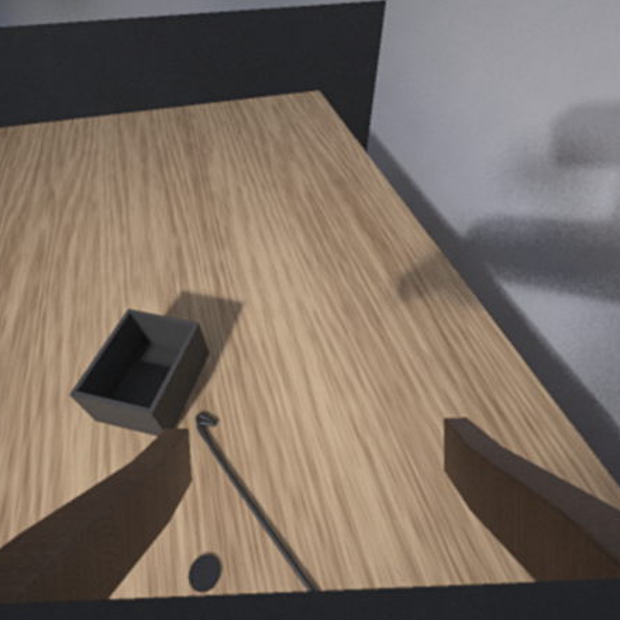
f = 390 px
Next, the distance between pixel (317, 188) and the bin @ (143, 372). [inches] 15.5 inches.
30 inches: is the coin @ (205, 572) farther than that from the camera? No.
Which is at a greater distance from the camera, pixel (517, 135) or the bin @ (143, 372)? Pixel (517, 135).
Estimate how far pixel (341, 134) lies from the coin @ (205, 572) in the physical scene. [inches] 28.1 inches.
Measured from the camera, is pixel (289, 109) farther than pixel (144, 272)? Yes.
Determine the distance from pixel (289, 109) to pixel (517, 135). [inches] 18.3 inches.
